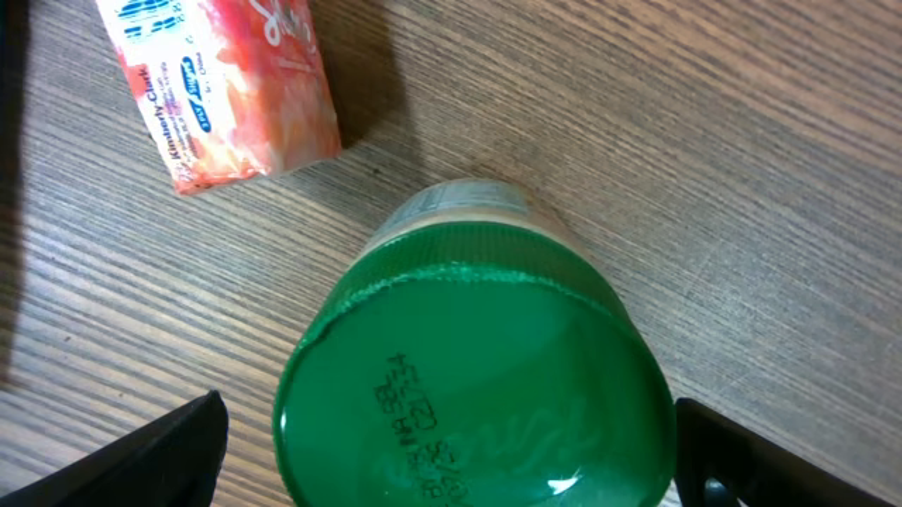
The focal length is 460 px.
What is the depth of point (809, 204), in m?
0.139
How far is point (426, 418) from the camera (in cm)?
7.4
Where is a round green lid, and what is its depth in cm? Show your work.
Position in the image: (474, 395)
Endpoints: (289, 364), (656, 364)
Size in the image = 656 − 289 = 367 px
True size ≈ 5.9 cm
Depth = focal length × true size ÷ size in the image = 460 × 5.9 ÷ 367 = 7.4 cm
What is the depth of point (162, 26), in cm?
8.6
